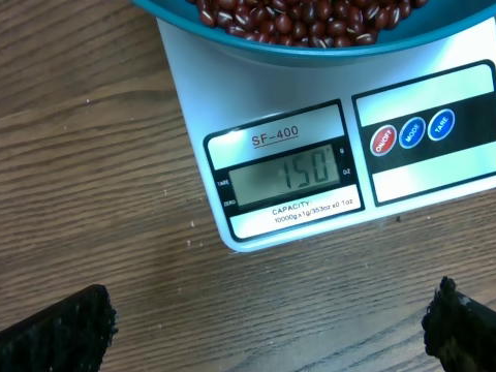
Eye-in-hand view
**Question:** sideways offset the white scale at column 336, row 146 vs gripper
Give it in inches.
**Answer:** Right: 1.1 inches.

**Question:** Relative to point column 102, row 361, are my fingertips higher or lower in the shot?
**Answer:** Higher.

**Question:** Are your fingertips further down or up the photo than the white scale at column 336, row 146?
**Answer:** Down.

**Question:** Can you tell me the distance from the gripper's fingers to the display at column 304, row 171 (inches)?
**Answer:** 3.2 inches.

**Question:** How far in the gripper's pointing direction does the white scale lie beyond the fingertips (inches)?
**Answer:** 3.3 inches.

